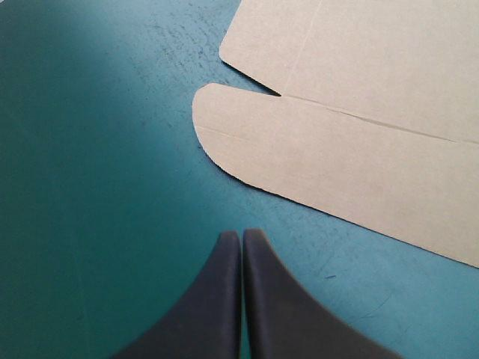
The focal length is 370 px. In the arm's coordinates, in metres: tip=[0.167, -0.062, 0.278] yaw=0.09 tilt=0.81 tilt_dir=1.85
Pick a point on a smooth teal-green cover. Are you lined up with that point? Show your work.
Smooth teal-green cover: pixel (117, 206)
Where the gripper would land, going straight down: (291, 300)
Gap right in the picture ≈ -0.174 m
Gap up in the picture ≈ 0.100 m
Picture right, in the arm's axes = (cos(yaw), sin(yaw)) = (cos(0.09), sin(0.09)) = (0.996, 0.090)
Picture up, in the arm's axes = (-sin(yaw), cos(yaw)) = (-0.090, 0.996)
Move = gap right * picture right + gap up * picture up = -0.174 * (0.996, 0.090) + 0.100 * (-0.090, 0.996) = (-0.182, 0.084) m
Goal = tip + move = (0.167, -0.062) + (-0.182, 0.084) = (-0.015, 0.022) m
Distance to move = sqrt((-0.182)^2 + 0.084^2) = 0.200 m
Lined up (within 0.02 m)? 0.200 >= 0.02, so no
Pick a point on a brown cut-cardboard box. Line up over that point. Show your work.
Brown cut-cardboard box: pixel (367, 140)
Where the gripper would land, going straight down: (291, 300)
Gap right in the picture ≈ 0.082 m
Gap up in the picture ≈ 0.136 m
Picture right, in the arm's axes = (cos(yaw), sin(yaw)) = (cos(0.09), sin(0.09)) = (0.996, 0.090)
Picture up, in the arm's axes = (-sin(yaw), cos(yaw)) = (-0.090, 0.996)
Move = gap right * picture right + gap up * picture up = 0.082 * (0.996, 0.090) + 0.136 * (-0.090, 0.996) = (0.069, 0.143) m
Goal = tip + move = (0.167, -0.062) + (0.069, 0.143) = (0.236, 0.081) m
Distance to move = sqrt(0.069^2 + 0.143^2) = 0.159 m
Lined up already (within 0.02 m)? 0.159 >= 0.02, so no
